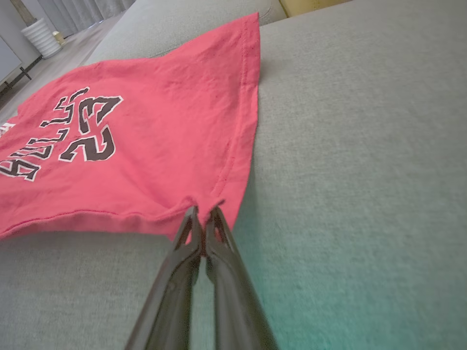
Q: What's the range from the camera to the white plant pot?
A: 279 centimeters
